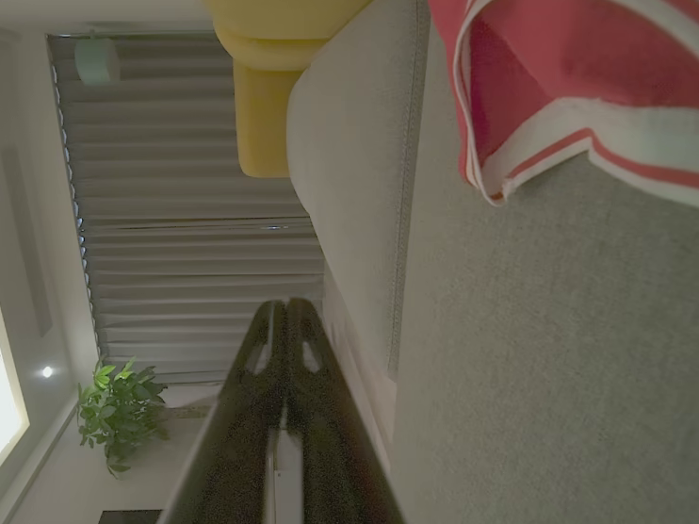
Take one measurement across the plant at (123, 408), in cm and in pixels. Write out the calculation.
Real size ≈ 71.8 cm
Edge pixels: (82, 441), (157, 382)
Size in the image = √((157 − 82)² + (441 − 382)²) = 95 px
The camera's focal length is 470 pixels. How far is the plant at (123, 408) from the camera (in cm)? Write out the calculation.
Distance from the camera = focal length × real size ÷ size in the image = 470 × 71.8 ÷ 95 = 355.2 cm
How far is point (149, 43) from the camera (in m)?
3.297
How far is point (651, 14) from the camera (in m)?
0.099
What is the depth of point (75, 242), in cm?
368.4
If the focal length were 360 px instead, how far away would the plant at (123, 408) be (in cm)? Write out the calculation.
Distance from the camera = focal length × real size ÷ size in the image = 360 × 71.8 ÷ 95 = 272.1 cm
